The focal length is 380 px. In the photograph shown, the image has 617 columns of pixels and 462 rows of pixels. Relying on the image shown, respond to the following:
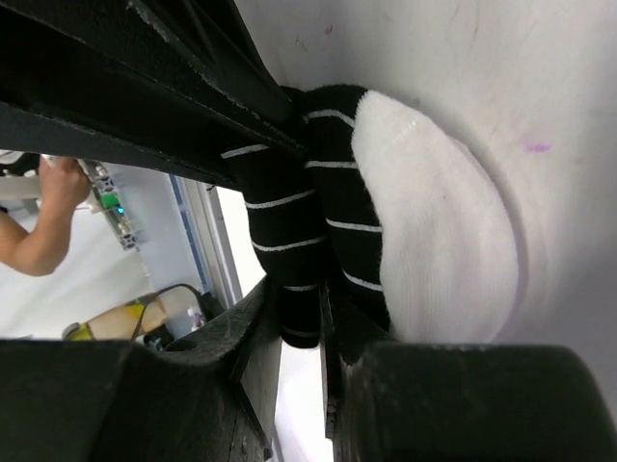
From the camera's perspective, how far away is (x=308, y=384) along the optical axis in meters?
0.231

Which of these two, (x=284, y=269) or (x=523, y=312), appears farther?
(x=284, y=269)

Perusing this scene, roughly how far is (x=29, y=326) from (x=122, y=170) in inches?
41.42

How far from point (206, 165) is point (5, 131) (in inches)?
1.81

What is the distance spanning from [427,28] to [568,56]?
30 mm

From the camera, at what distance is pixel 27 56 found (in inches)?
2.87

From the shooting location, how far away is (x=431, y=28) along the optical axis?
0.081 meters

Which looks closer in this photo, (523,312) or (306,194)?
(523,312)

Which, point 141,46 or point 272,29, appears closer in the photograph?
point 141,46

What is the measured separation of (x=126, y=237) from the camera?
0.722m

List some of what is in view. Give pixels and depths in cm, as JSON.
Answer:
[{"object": "socks", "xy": [328, 212], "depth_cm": 11.4}]

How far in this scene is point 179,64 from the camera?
83mm

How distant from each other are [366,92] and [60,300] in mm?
1530

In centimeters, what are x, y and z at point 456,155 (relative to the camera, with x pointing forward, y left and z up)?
(8.0, -3.0, 1.6)

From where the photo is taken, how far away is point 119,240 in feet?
2.387

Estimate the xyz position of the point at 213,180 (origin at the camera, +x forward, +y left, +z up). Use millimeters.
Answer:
(119, 32, 15)

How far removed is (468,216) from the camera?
0.081 metres

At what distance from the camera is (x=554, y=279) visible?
3.08 inches
